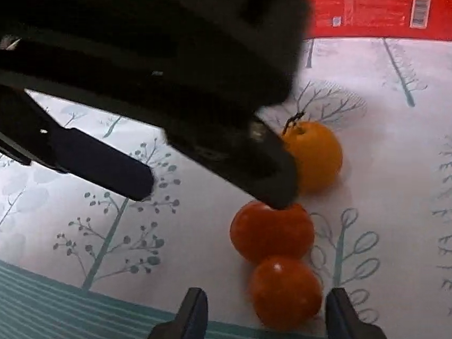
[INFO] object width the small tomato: 2.6 centimetres
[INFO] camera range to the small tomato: 11.5 centimetres
